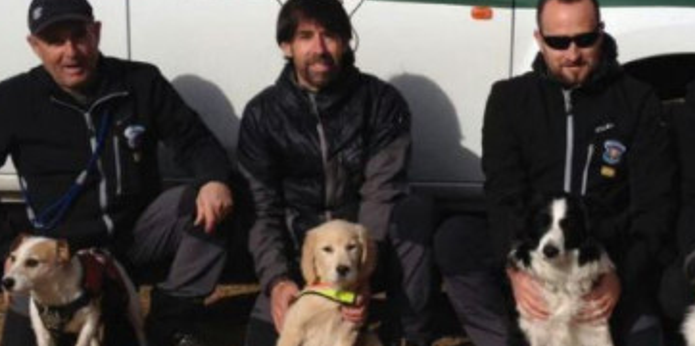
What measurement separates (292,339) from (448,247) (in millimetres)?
638

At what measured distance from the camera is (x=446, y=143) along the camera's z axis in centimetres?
504

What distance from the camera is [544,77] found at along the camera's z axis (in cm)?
444

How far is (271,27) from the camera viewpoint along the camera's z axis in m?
4.96

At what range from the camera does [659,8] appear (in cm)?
482

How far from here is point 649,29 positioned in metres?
4.82

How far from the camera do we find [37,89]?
16.0ft

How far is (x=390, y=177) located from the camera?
15.2ft

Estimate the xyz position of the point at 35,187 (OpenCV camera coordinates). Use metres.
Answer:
(-1.13, 0.05, 4.94)

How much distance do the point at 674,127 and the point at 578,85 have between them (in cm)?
38

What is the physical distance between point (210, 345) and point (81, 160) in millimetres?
825

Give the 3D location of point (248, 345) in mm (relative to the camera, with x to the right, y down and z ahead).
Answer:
(-342, 599, 4654)

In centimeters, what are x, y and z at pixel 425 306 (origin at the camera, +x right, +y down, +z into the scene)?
(27, 46, 456)

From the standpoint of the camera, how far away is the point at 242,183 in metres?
4.91

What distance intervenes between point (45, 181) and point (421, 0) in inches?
59.9

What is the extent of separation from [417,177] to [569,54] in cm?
101

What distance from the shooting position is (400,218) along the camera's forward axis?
456 cm

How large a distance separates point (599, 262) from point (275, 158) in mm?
1267
